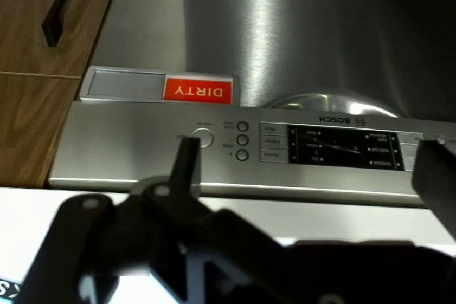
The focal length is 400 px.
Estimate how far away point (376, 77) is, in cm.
50.1
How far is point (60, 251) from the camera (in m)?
0.089
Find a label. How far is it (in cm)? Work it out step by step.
Location: (191, 89)
Opposite edges: (164, 87), (232, 91)
Size in the image = sqrt((232 - 164)^2 + (91 - 87)^2) = 68 px
Actual size ≈ 7.7 cm
Depth = focal length * actual size / size in the image = 400 * 7.7 / 68 = 45.3 cm
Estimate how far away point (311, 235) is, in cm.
36.4
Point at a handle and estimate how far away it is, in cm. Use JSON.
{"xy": [51, 25], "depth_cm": 50.1}
